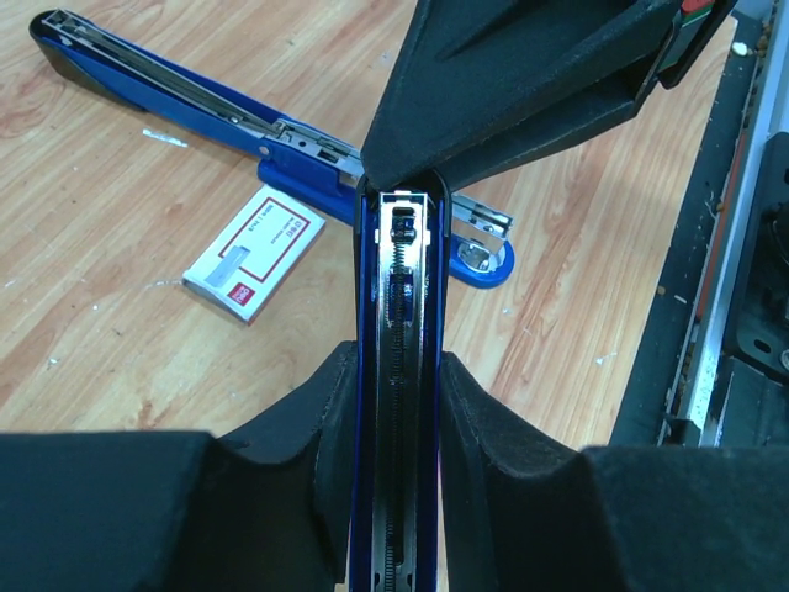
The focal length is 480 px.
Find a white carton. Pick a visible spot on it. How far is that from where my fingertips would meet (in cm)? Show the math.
Where the fingertips would meet: pixel (399, 360), depth ≈ 14.9 cm
White carton: pixel (253, 253), depth ≈ 24.2 cm
Forward = object depth - fingertip depth = 24.2 - 14.9 = 9.3 cm
Right of the fingertips ≈ -7.4 cm
Down from the fingertips ≈ -4.2 cm
Total distance = sqrt(forward^2 + right^2 + down^2) = sqrt(9.3^2 + (-7.4)^2 + (-4.2)^2) = 12.6 cm
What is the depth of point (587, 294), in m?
0.283
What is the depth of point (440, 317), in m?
0.134
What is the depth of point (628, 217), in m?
0.311
